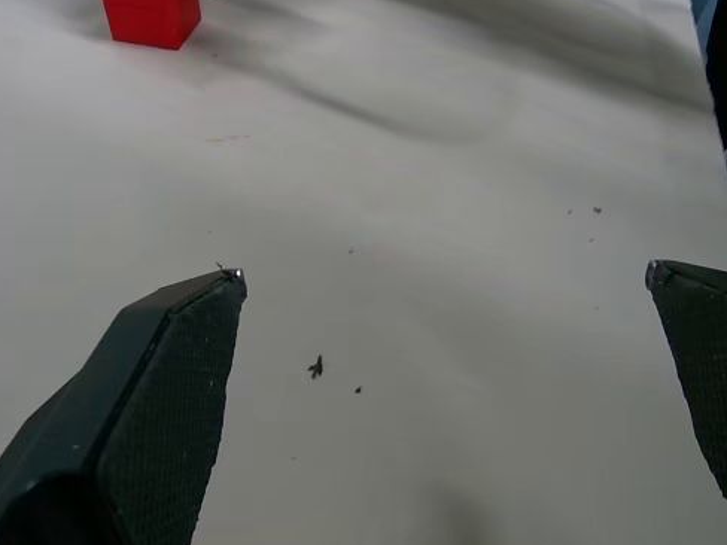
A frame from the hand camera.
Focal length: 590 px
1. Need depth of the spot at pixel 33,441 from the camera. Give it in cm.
About 6.1 centimetres.
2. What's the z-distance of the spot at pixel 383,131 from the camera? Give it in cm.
About 23.5 centimetres.
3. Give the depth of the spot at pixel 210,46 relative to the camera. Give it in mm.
About 262 millimetres.
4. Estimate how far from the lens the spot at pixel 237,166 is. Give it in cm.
About 21.5 centimetres.
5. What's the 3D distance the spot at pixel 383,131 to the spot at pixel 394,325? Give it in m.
About 0.094 metres.
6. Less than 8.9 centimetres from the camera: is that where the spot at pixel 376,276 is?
No.
